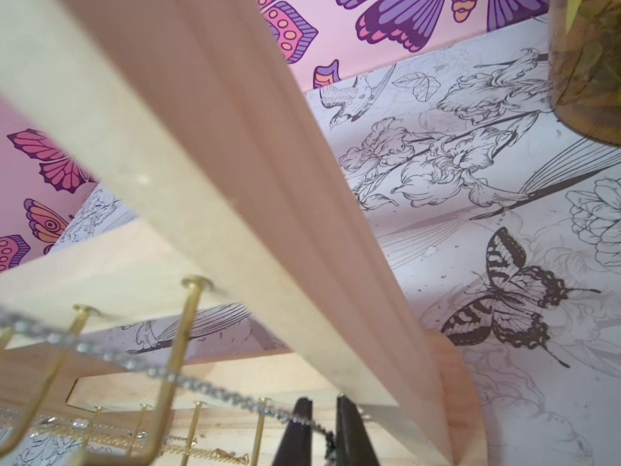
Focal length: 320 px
(1) Relative to the camera, is point (562, 54) farther off than point (527, 423)?
Options: No | Yes
Solution: Yes
(2) How far is point (484, 310) from me, looking through this camera?
Options: 0.296 m | 0.090 m | 0.133 m | 0.199 m
Solution: 0.199 m
(3) Guess how far point (25, 275) is from the lens.
Options: 0.016 m | 0.095 m | 0.030 m | 0.053 m
Solution: 0.095 m
(4) Estimate the distance from the camera to point (66, 171).
Options: 0.303 m | 0.726 m | 0.469 m | 1.124 m
Solution: 0.726 m
(5) Point (278, 264) is how far from the camera?
Options: 0.049 m | 0.030 m | 0.018 m
Solution: 0.049 m
